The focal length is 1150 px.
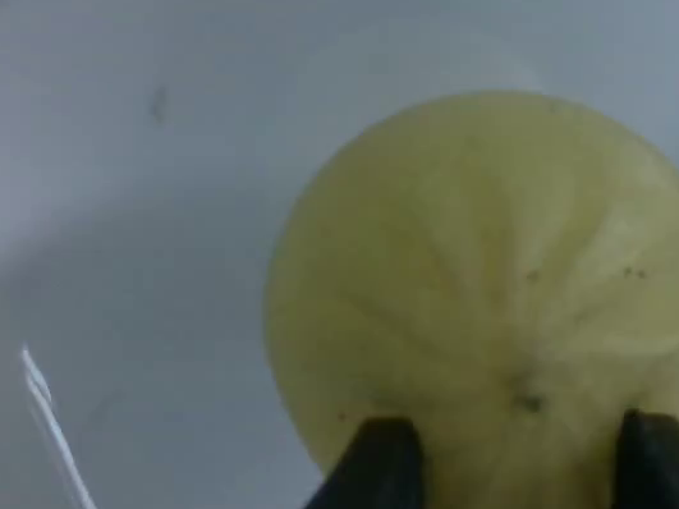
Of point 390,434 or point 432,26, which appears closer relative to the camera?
point 390,434

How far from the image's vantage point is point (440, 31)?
15.4cm

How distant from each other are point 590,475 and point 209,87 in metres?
0.074

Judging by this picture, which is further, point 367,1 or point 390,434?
point 367,1

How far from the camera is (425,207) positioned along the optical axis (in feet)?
0.371

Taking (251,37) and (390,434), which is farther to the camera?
(251,37)

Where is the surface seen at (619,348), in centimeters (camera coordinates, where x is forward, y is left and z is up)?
(11.0, -2.7, -0.9)

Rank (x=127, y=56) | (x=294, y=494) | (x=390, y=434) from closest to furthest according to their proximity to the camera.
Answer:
(x=390, y=434) → (x=127, y=56) → (x=294, y=494)

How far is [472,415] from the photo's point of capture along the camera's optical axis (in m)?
0.108

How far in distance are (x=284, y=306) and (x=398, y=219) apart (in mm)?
20

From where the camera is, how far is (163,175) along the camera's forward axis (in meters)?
0.157

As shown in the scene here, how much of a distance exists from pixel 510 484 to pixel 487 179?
0.096 feet

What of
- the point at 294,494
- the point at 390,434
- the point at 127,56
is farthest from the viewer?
the point at 294,494

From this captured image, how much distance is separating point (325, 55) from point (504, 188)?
0.050 m

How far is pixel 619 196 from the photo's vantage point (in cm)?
11.4

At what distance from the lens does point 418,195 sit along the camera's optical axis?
114mm

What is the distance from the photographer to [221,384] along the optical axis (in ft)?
0.548

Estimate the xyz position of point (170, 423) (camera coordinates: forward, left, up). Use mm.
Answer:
(168, 23, -24)

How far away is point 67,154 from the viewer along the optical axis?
155mm

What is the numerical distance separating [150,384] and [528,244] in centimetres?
7.5

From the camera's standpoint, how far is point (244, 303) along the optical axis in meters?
0.164

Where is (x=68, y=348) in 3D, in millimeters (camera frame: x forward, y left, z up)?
(163, 36, -13)
